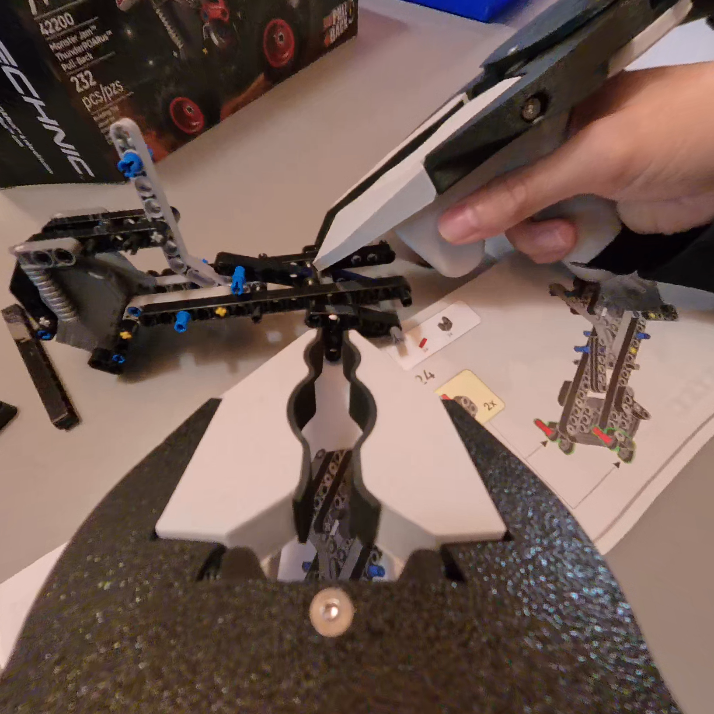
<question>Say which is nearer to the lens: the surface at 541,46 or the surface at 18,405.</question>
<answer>the surface at 541,46</answer>
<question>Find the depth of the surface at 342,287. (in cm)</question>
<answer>about 15.8 centimeters</answer>
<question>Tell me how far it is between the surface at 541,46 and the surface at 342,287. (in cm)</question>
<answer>about 10.8 centimeters</answer>
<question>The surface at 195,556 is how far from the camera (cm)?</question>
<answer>about 5.7 centimeters</answer>
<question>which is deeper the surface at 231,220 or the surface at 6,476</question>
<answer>the surface at 231,220</answer>
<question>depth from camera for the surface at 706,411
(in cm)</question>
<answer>about 17.6 centimeters</answer>
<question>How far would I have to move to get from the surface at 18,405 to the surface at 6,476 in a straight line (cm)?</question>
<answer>about 3.5 centimeters</answer>
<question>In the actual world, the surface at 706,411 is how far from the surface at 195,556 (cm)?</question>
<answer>about 22.4 centimeters</answer>
